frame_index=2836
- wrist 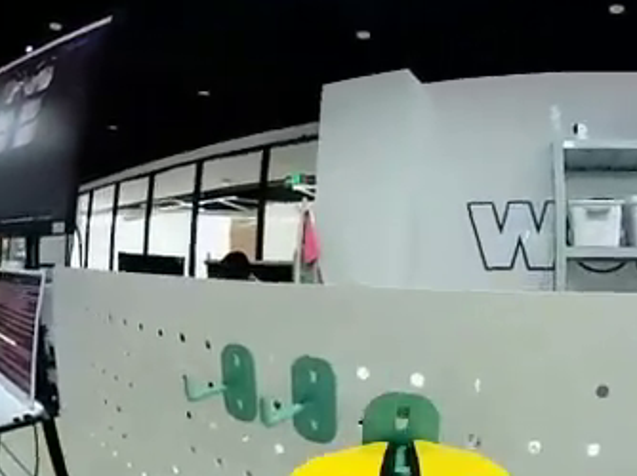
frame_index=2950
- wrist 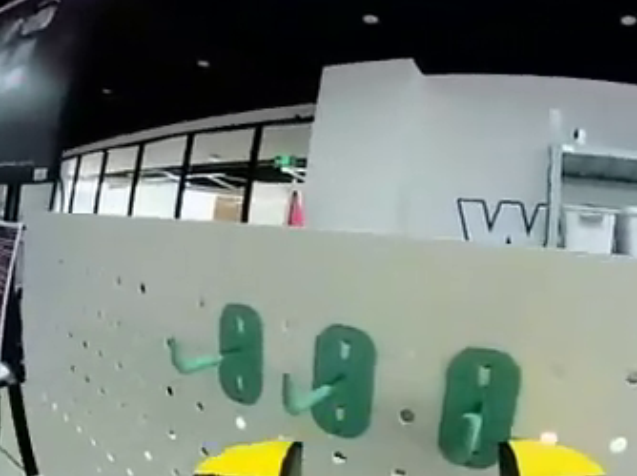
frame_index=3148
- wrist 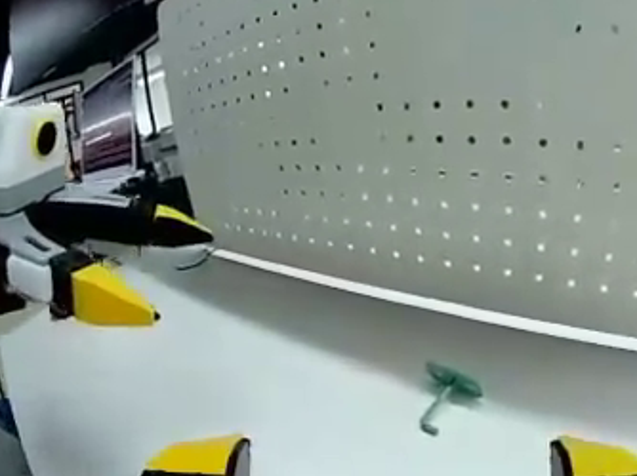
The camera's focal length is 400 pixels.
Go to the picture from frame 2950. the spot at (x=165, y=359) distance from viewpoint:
0.20 m.
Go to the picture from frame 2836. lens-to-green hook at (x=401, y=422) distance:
0.11 m.
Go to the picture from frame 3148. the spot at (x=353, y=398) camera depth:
0.27 m.
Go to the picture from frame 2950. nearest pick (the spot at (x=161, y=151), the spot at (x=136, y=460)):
The spot at (x=136, y=460).
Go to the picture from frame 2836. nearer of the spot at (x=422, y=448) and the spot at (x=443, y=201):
The spot at (x=422, y=448).
